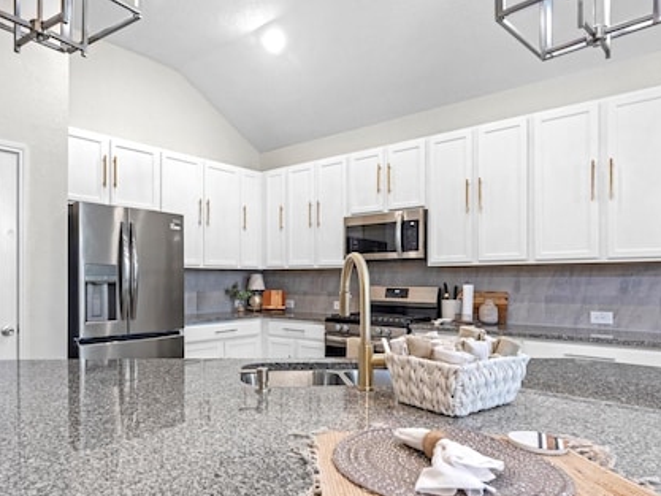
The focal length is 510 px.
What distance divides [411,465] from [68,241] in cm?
302

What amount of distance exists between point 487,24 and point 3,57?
3095mm

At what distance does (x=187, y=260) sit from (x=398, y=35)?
2.43 meters

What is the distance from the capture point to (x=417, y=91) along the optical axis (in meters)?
4.34

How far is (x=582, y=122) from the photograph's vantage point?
3492mm

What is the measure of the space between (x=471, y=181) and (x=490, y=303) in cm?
92

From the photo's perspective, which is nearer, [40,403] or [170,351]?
[40,403]

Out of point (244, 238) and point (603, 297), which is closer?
point (603, 297)

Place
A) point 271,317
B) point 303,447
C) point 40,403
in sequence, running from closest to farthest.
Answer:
1. point 303,447
2. point 40,403
3. point 271,317

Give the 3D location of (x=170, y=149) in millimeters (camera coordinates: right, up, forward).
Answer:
(-1504, 913, 4682)

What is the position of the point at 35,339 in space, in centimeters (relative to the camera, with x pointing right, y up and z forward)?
(-184, -57, 297)

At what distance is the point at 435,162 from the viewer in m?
4.09

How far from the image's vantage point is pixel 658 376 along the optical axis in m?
1.71

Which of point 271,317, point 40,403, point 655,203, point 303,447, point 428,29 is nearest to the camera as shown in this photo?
point 303,447

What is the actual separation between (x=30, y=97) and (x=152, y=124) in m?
1.50

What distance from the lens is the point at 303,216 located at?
4858 mm

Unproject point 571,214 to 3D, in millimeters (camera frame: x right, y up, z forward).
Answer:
(1493, 199, 3494)

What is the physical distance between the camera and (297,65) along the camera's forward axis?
14.6ft

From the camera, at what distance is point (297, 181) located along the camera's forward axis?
4.91 meters

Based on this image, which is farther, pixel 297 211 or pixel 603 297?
pixel 297 211

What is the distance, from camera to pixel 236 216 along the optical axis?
4879mm

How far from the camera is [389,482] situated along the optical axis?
2.59 ft

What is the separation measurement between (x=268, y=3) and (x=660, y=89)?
2553 millimetres
